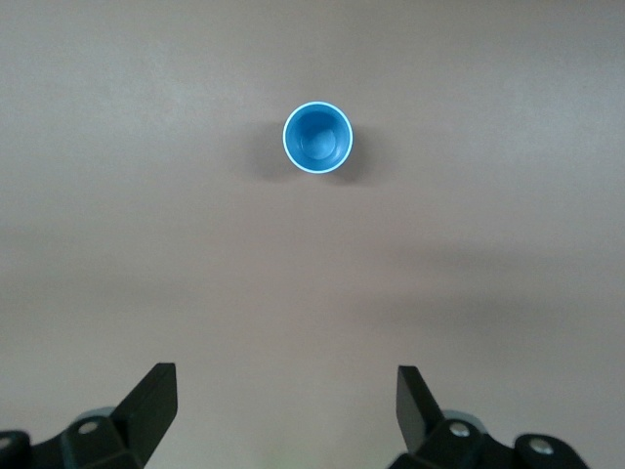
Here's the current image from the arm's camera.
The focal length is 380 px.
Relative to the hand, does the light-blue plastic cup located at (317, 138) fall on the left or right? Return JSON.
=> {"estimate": "right"}
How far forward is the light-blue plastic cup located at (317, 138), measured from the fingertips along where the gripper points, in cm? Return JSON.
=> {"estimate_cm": 37.6}
